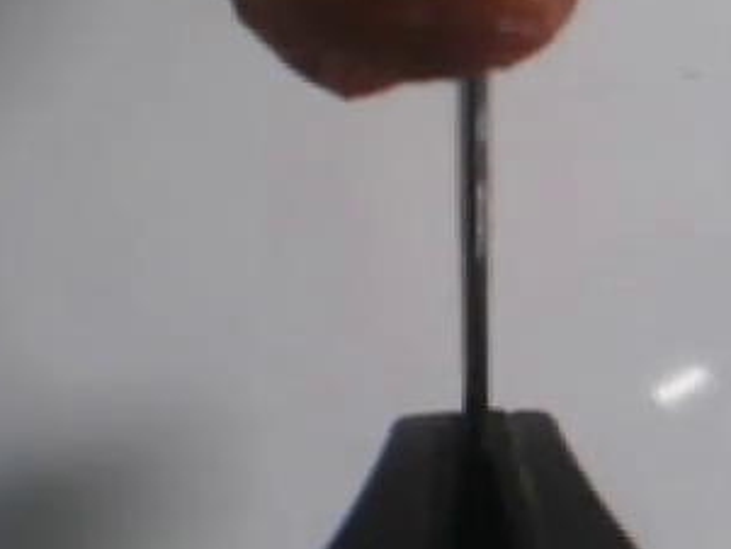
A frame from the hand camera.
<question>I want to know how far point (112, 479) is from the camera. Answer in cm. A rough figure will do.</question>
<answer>13 cm</answer>
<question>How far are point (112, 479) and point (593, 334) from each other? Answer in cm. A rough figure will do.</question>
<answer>6 cm</answer>
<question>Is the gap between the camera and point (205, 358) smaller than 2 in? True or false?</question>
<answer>False</answer>
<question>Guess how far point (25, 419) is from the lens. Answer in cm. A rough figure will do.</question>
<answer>12 cm</answer>
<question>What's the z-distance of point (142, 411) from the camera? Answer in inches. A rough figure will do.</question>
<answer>5 in</answer>
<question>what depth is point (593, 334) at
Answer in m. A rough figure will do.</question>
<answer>0.15 m</answer>
